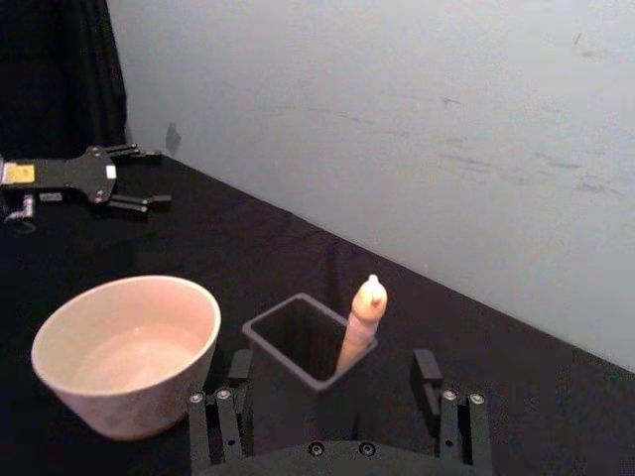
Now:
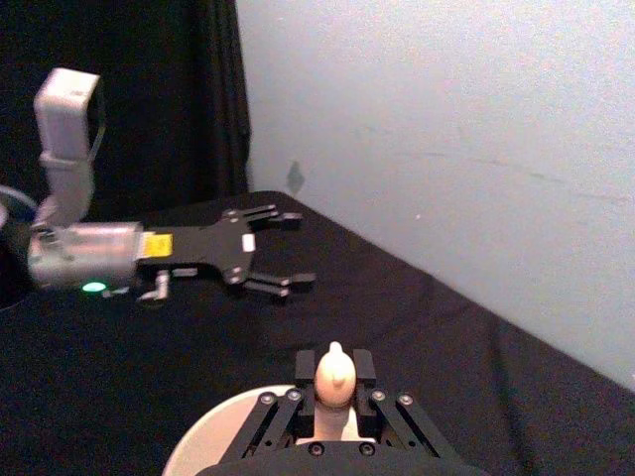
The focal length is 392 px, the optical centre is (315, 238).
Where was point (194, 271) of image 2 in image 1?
[60, 195]
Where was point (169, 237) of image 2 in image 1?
[32, 167]
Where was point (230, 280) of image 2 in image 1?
[94, 200]
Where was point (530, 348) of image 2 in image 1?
[357, 256]
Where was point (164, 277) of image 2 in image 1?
[30, 200]
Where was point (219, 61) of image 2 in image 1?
[84, 20]
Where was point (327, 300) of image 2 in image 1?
[197, 235]
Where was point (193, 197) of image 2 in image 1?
hidden
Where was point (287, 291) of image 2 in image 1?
[147, 208]
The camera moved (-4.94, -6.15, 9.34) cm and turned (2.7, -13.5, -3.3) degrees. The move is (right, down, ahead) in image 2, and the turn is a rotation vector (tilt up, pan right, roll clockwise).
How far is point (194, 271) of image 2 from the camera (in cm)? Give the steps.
Same point in image 1: (60, 195)
Lens distortion: small
Without the rotation = (60, 195) rotated by (-2.7, 13.5, 3.3) degrees = (179, 207)
Shift in y = 207 - 271 = -64 px
Pixels from centre = 207 - 238 = -31 px
Depth = (focal length · move down - pixels from centre · move ahead) / shift = (392 · (-6.15) - (-31) · 9.34) / (-64) = (-2410.8 - (-289.54)) / (-64) = -2121.26 / (-64) = 33.1 cm
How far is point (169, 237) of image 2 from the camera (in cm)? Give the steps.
Same point in image 1: (32, 167)
Lens distortion: small
Without the rotation = (32, 167) rotated by (-2.7, 13.5, 3.3) degrees = (159, 182)
Shift in y = 182 - 237 = -55 px
Pixels from centre = 182 - 238 = -56 px
Depth = (focal length · move down - pixels from centre · move ahead) / shift = (392 · (-6.15) - (-56) · 9.34) / (-55) = (-2410.8 - (-523.04)) / (-55) = -1887.76 / (-55) = 34.3 cm
